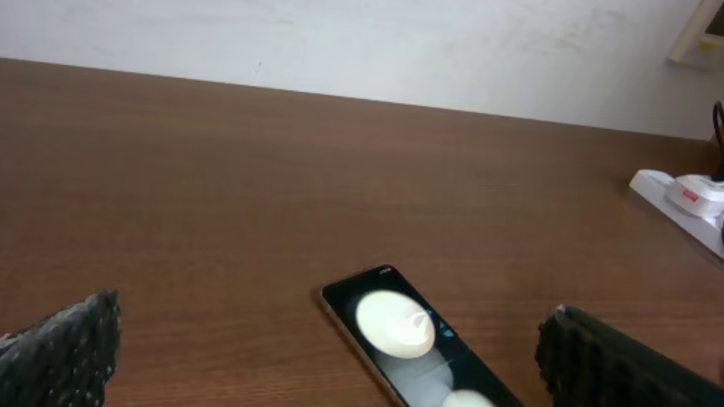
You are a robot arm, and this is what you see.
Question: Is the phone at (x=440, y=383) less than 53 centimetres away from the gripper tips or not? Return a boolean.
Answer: true

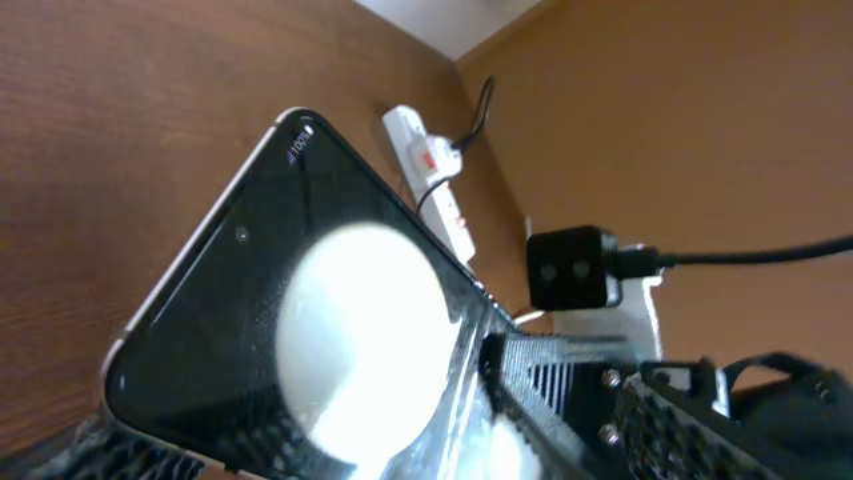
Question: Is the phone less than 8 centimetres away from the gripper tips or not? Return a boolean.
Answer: true

